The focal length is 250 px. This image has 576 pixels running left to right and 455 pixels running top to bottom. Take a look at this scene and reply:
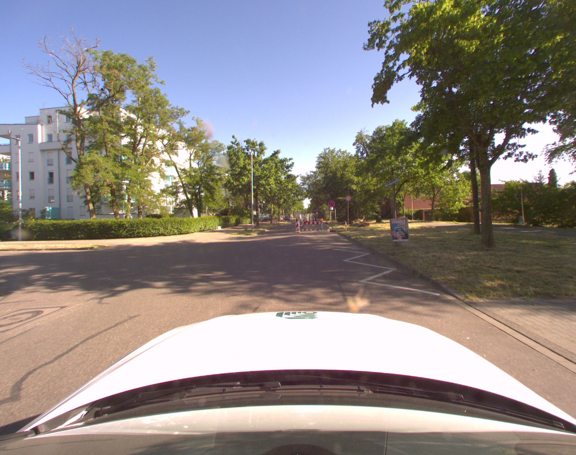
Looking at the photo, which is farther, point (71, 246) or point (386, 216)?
point (386, 216)

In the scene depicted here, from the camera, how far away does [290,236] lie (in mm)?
18805

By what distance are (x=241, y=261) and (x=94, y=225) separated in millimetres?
18709

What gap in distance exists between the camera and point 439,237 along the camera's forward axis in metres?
12.5

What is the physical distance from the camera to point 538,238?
33.8 feet

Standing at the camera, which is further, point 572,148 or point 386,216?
point 386,216

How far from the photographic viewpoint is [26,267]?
996 centimetres

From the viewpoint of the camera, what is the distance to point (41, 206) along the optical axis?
38657mm

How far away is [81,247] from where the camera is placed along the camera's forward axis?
1621cm

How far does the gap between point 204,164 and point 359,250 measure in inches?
1288

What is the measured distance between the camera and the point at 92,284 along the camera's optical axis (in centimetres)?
684

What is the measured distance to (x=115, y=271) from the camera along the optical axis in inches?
329

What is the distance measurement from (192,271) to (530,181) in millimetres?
28130

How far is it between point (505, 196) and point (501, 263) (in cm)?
2209

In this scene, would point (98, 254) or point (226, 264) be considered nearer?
point (226, 264)

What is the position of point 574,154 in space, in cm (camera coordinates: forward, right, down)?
(2009, 2362, -596)

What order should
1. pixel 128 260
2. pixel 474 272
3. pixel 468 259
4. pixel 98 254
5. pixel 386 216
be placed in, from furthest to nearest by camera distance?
pixel 386 216
pixel 98 254
pixel 128 260
pixel 468 259
pixel 474 272

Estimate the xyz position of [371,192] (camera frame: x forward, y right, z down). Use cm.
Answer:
(3096, 1032, -427)

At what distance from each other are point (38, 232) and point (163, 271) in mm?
22115

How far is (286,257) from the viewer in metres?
9.48

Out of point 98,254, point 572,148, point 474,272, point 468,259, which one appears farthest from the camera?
point 572,148

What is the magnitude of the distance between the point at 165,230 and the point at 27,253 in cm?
851

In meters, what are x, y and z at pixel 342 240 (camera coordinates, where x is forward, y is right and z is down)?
(14.90, 3.21, 0.76)
